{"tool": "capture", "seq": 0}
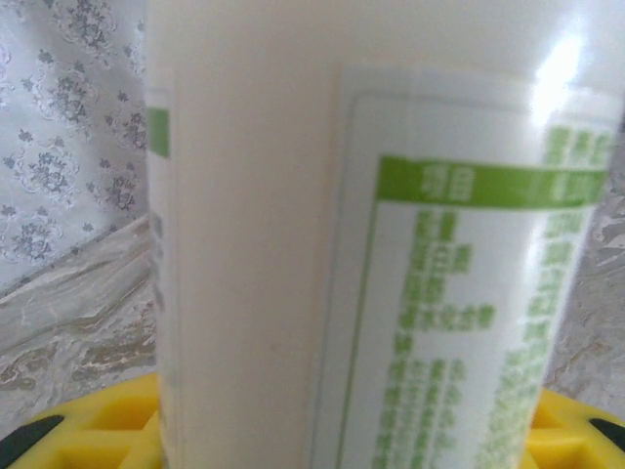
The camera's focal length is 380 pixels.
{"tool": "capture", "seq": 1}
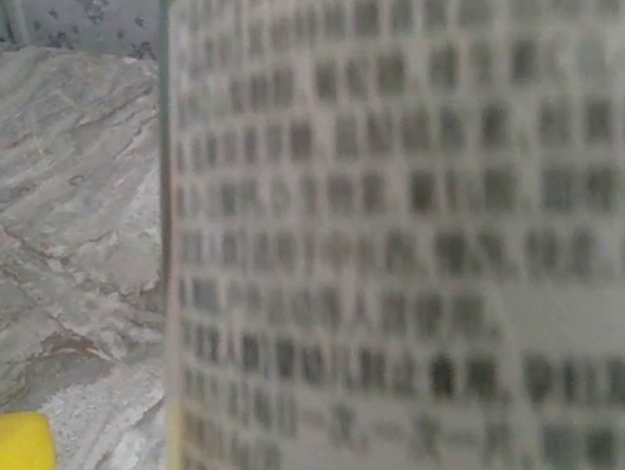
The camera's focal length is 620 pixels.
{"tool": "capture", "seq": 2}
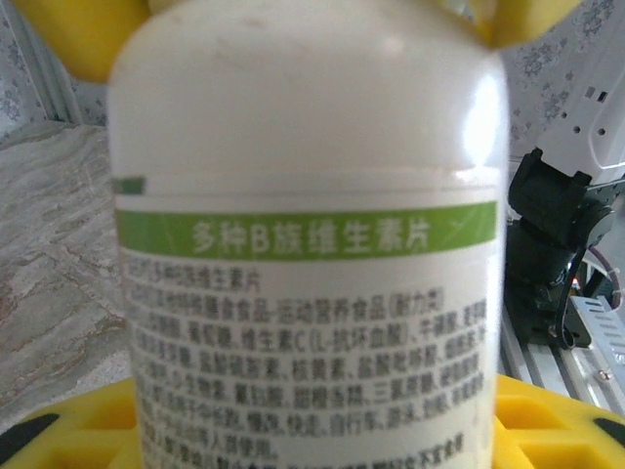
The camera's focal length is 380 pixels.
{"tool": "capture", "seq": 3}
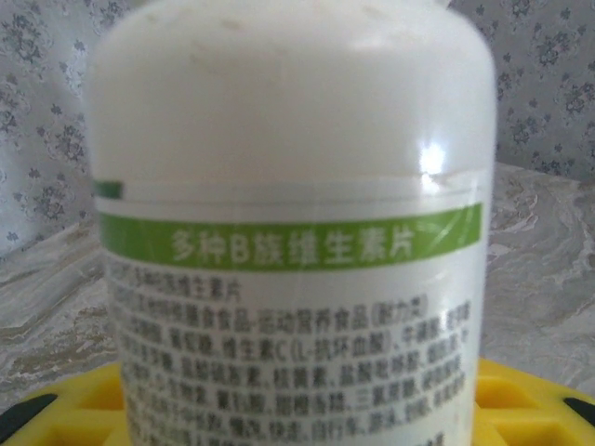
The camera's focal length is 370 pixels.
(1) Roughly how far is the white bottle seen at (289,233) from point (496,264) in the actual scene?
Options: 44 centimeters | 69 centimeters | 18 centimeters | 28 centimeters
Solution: 44 centimeters
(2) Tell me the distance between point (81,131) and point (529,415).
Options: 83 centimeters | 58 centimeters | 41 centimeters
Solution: 58 centimeters
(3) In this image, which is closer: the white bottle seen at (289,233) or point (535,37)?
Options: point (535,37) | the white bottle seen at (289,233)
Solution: the white bottle seen at (289,233)
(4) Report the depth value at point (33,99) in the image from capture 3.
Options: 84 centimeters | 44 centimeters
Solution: 44 centimeters
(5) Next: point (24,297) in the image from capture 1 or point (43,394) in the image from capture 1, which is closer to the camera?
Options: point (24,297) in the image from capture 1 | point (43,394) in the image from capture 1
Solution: point (43,394) in the image from capture 1
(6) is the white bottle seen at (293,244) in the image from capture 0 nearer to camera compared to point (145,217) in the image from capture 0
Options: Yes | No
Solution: Yes
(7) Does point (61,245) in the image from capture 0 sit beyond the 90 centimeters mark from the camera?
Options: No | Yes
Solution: No
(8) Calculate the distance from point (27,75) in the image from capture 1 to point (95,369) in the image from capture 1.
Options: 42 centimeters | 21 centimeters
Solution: 42 centimeters
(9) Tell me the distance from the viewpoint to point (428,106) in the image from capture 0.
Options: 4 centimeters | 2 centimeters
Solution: 4 centimeters
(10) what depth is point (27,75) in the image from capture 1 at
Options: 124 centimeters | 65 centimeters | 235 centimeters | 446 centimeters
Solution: 65 centimeters
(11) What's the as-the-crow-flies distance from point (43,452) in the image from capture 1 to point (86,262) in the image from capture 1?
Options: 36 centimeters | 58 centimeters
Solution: 36 centimeters
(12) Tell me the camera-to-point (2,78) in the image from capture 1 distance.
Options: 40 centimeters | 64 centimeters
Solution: 64 centimeters
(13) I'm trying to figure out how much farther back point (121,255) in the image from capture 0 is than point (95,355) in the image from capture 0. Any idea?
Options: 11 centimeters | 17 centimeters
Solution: 11 centimeters
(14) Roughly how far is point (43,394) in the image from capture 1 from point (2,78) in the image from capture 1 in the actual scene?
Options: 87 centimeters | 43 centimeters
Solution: 43 centimeters
